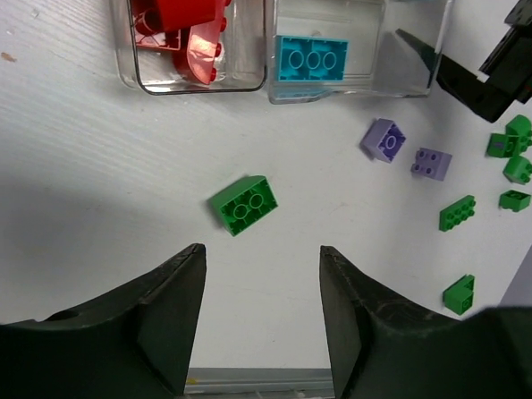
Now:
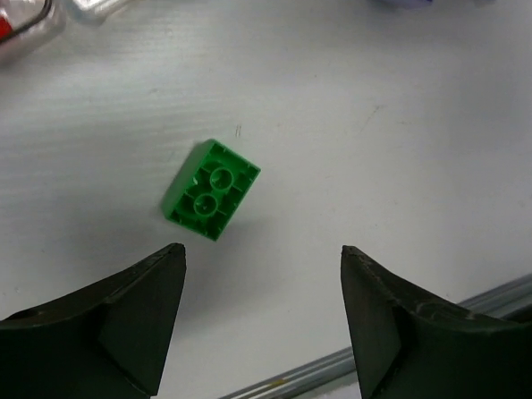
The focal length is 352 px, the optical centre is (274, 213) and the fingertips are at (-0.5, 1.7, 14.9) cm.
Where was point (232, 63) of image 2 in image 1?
[286, 142]
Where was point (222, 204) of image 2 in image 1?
[247, 216]
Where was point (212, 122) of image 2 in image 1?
[260, 167]
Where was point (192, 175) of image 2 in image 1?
[242, 191]
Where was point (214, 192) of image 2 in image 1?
[248, 206]
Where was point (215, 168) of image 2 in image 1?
[257, 193]
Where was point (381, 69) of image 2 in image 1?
[353, 184]
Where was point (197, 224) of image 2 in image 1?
[229, 221]
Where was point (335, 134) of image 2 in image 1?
[316, 208]
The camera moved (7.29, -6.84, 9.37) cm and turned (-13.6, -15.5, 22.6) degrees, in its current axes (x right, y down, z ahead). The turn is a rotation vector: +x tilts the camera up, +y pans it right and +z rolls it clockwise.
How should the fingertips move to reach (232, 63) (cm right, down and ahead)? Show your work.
Same point in image 1: (286, 142)
Lens distortion: small
Without the rotation = (286, 142) rotated by (13.6, 15.5, -22.6) degrees = (337, 27)
Disparity in x = 337 − 232 = 105 px
Pixels from centre = 337 − 274 = 63 px
Depth = (focal length × move right − pixels from centre × move ahead) / disparity = (352 × 7.29 − 63 × 9.37) / 105 = (2566.08 − 590.31) / 105 = 1975.77 / 105 = 18.8 cm
Right of the camera = (x − centre x) × depth / focal length = (232 − 274) × 18.8 / 352 = -2.2 cm
Down from the camera = (y − centre y) × depth / focal length = (63 − 213) × 18.8 / 352 = -8.0 cm
Offset = (right, down, depth) − fingertips = (-2.2, -8.0, 18.8) − (-0.5, 1.7, 14.9) = (-1.7, -9.7, 3.9) cm
Would the fingertips close on that exact spot? no
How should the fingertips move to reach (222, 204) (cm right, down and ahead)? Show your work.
Same point in image 1: (247, 216)
Lens distortion: small
Without the rotation = (247, 216) rotated by (13.6, 15.5, -22.6) degrees = (328, 124)
Disparity in x = 328 − 222 = 106 px
Pixels from centre = 328 − 274 = 54 px
Depth = (focal length × move right − pixels from centre × move ahead) / disparity = (352 × 7.29 − 54 × 9.37) / 106 = (2566.08 − 505.98) / 106 = 2060.1 / 106 = 19.4 cm
Right of the camera = (x − centre x) × depth / focal length = (222 − 274) × 19.4 / 352 = -2.9 cm
Down from the camera = (y − centre y) × depth / focal length = (204 − 213) × 19.4 / 352 = -0.5 cm
Offset = (right, down, depth) − fingertips = (-2.9, -0.5, 19.4) − (-0.5, 1.7, 14.9) = (-2.4, -2.2, 4.5) cm
Would the fingertips close on that exact spot? no
